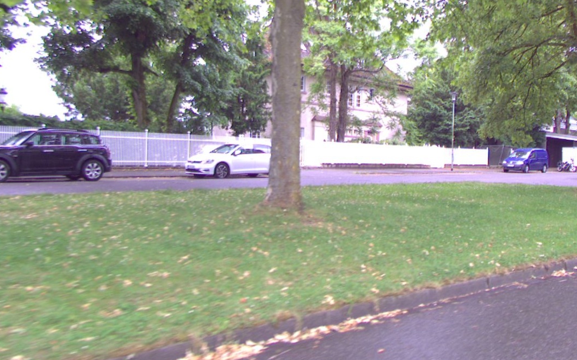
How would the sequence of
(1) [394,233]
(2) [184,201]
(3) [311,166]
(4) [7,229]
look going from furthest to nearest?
1. (3) [311,166]
2. (2) [184,201]
3. (1) [394,233]
4. (4) [7,229]

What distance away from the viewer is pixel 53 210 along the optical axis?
907 centimetres

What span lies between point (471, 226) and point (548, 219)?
2.64 metres

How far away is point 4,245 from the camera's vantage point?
265 inches

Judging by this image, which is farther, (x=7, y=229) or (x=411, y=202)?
(x=411, y=202)

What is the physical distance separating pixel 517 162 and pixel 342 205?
30.9 meters

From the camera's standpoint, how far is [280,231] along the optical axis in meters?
8.22

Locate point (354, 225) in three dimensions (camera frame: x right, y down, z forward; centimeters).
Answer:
(112, 72, 901)

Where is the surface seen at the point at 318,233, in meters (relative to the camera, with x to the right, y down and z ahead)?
(0.47, 0.79, 8.21)

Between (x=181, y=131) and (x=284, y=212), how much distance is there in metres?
19.7

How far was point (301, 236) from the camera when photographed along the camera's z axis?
803cm

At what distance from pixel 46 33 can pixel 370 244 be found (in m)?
21.9

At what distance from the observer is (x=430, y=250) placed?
7.68m

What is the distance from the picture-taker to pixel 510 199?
1418 cm

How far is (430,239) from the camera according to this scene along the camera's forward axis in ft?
27.3

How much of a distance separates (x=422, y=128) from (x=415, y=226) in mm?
33880

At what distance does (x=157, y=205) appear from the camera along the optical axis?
32.8 feet

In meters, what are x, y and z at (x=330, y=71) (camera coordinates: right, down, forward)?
(2.67, -6.58, 33.63)

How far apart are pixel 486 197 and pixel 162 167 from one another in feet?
50.0

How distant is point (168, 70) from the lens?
26907 millimetres

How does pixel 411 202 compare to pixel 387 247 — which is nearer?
pixel 387 247

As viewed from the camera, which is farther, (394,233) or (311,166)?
(311,166)

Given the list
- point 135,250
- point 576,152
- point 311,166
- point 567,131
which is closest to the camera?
point 135,250
